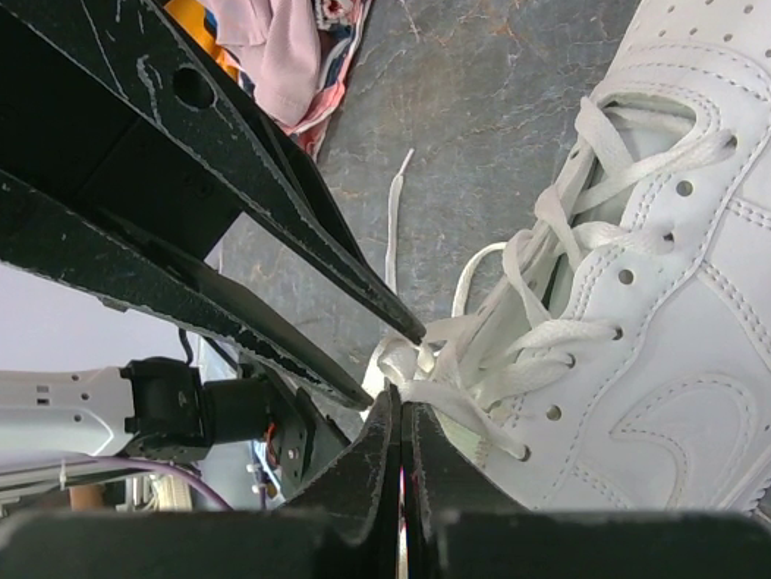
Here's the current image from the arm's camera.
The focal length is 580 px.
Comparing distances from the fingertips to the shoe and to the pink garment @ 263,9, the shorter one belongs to the shoe.
